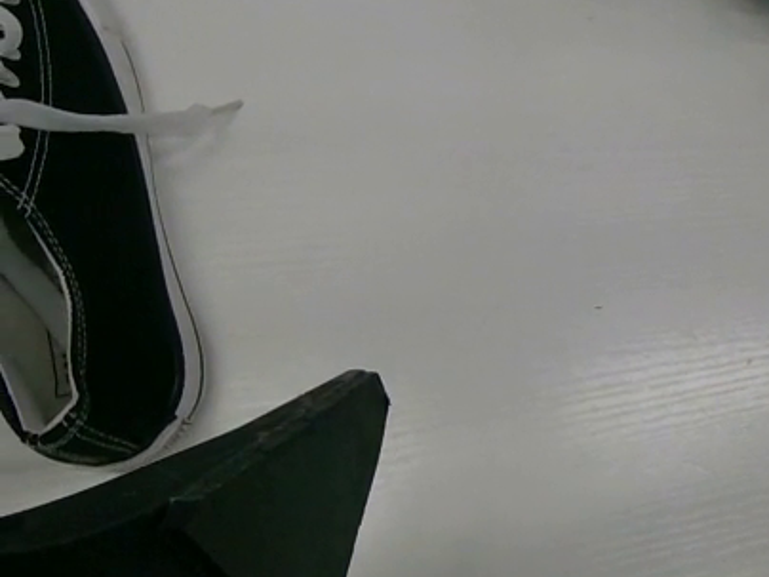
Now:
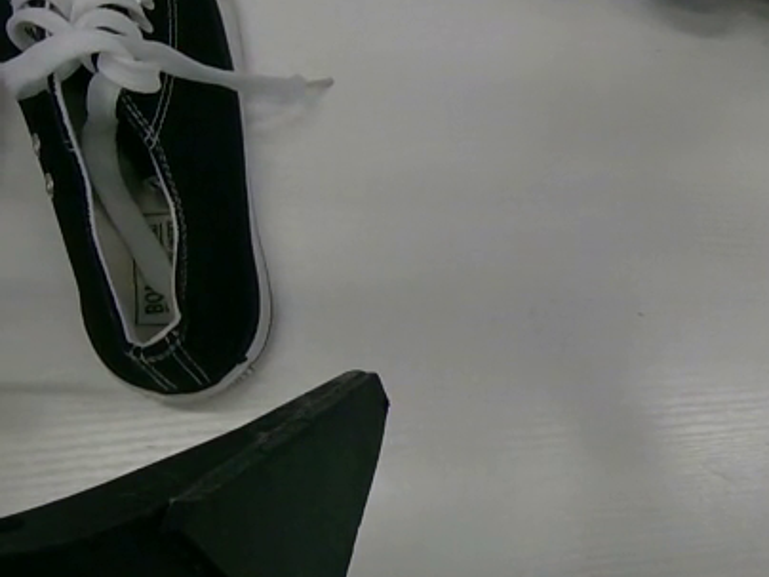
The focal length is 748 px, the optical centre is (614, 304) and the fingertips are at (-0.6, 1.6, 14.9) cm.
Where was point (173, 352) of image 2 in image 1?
[77, 433]
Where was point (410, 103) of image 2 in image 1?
[326, 115]
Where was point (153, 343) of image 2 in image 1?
[50, 429]
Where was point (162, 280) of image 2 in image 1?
[66, 354]
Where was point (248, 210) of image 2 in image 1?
[160, 256]
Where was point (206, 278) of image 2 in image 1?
[110, 344]
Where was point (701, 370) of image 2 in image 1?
[669, 358]
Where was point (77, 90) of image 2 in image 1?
out of view
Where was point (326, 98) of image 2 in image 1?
[236, 122]
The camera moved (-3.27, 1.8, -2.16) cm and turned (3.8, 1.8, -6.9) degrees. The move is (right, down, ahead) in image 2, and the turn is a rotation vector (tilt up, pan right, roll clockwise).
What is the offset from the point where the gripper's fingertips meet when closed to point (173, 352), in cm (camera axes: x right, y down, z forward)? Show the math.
In image 1: (77, 433)
Lens distortion: small
With the camera's turn undone = (77, 433) rotated by (-3.8, -1.8, 6.9) degrees = (19, 419)
Parallax in x = 19 − 173 = -154 px
Pixels from centre = 19 − 614 = -595 px
Depth = (focal length × move right − pixels from centre × move ahead) / parallax = (748 × (-3.27) − (-595) × (-2.16)) / (-154) = (-2445.96 − 1285.2) / (-154) = -3731.16 / (-154) = 24.2 cm
Right of the camera ≈ -14.4 cm
Down from the camera ≈ 1.6 cm
From the fingertips = (right, down, depth) − fingertips = (-14.4, 1.6, 24.2) − (-0.6, 1.6, 14.9) = (-13.8, 0.0, 9.3) cm
Is that point where the fingertips would close? no
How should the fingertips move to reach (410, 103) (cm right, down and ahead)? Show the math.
In image 1: (326, 115)
Lens distortion: small
With the camera's turn undone = (326, 115) rotated by (-3.8, -1.8, 6.9) degrees = (325, 131)
Parallax in x = 325 − 410 = -85 px
Pixels from centre = 325 − 614 = -289 px
Depth = (focal length × move right − pixels from centre × move ahead) / parallax = (748 × (-3.27) − (-289) × (-2.16)) / (-85) = (-2445.96 − 624.24) / (-85) = -3070.2 / (-85) = 36.1 cm
Right of the camera = (x − centre x) × depth / focal length = (410 − 614) × 36.1 / 748 = -9.8 cm
Down from the camera = (y − centre y) × depth / focal length = (103 − 304) × 36.1 / 748 = -9.7 cm
From the fingertips = (right, down, depth) − fingertips = (-9.8, -9.7, 36.1) − (-0.6, 1.6, 14.9) = (-9.2, -11.3, 21.2) cm
Is that point where the fingertips would close? no
